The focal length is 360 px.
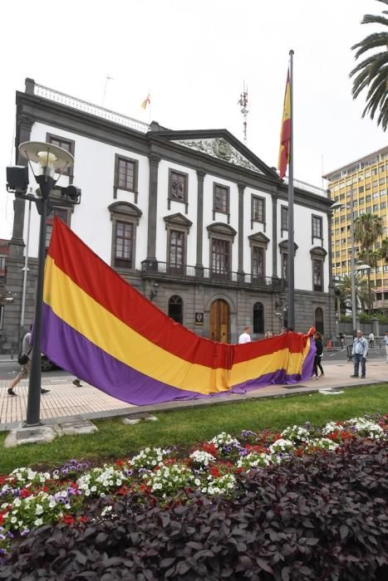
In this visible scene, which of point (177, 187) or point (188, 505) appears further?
point (177, 187)

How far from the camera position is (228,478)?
3459 millimetres

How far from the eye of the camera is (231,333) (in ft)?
97.0

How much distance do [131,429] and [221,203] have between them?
27493 mm

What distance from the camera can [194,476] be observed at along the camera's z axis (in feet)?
12.1

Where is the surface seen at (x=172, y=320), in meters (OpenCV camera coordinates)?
(-0.46, 0.65, 7.67)

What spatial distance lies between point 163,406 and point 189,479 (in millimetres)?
3931

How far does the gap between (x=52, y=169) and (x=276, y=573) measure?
6842mm

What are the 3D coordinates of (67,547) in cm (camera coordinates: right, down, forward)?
(-65, 133, 186)

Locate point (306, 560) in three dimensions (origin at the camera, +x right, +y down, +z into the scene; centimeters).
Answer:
(62, 149, 198)

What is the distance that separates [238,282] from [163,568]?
2880 centimetres

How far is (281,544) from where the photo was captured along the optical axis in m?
2.01

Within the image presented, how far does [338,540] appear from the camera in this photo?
2146mm

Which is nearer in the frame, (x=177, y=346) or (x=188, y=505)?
(x=188, y=505)

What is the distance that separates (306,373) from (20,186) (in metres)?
10.1

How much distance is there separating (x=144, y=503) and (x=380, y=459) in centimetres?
204

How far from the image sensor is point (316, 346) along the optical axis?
13.1 meters

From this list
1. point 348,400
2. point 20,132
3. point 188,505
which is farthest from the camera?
point 20,132

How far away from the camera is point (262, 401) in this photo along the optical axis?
855cm

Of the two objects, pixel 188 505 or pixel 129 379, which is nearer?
pixel 188 505

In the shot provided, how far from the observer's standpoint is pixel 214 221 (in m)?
30.4

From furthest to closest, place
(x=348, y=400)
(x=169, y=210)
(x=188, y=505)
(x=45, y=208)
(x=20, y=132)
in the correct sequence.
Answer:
1. (x=169, y=210)
2. (x=20, y=132)
3. (x=348, y=400)
4. (x=45, y=208)
5. (x=188, y=505)

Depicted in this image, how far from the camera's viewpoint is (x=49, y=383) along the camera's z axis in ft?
38.4
